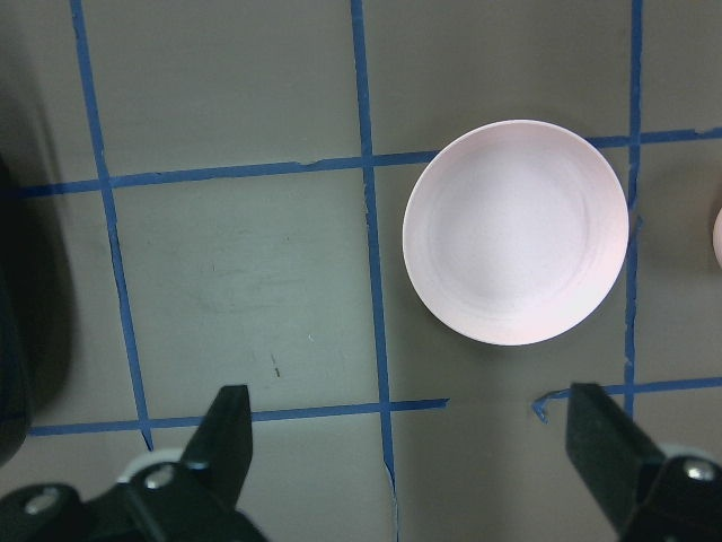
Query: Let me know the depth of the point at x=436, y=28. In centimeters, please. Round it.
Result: around 46 cm
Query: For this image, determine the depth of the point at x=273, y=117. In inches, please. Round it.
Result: around 18 in
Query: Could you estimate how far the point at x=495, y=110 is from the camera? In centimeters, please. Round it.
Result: around 47 cm
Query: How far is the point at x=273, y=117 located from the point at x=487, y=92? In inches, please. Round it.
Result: around 8 in
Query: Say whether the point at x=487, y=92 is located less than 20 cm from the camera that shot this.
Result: no
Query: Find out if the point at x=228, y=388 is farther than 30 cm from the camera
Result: no
